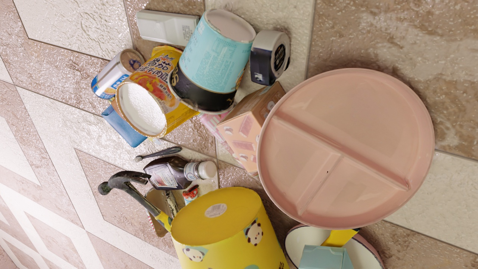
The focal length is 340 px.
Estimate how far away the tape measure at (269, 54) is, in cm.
46.4
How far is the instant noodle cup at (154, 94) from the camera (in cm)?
59.1
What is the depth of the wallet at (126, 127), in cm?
71.5
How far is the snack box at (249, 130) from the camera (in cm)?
52.7
